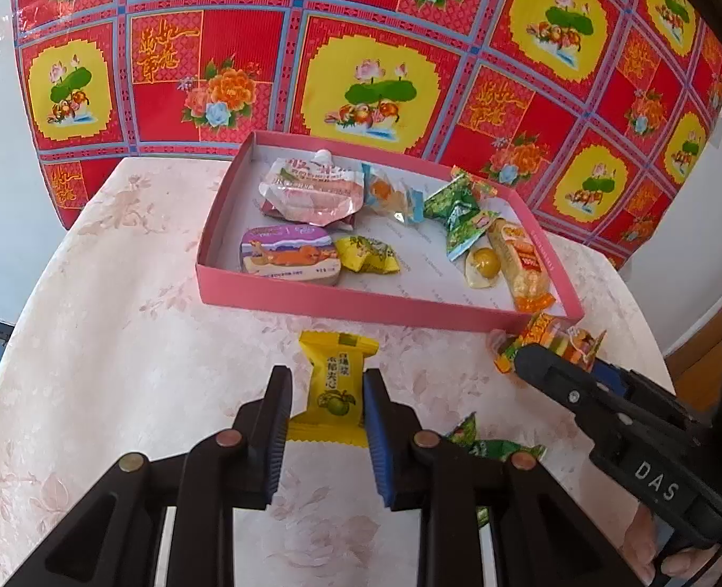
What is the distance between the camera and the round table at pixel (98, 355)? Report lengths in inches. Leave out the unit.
5.0

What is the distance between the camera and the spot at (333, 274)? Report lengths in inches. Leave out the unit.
7.4

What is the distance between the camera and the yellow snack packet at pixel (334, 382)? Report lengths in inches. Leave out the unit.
4.4

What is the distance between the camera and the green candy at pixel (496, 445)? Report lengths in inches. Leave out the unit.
5.4

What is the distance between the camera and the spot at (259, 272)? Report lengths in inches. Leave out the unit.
6.8

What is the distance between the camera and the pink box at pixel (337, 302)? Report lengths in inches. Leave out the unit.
6.8

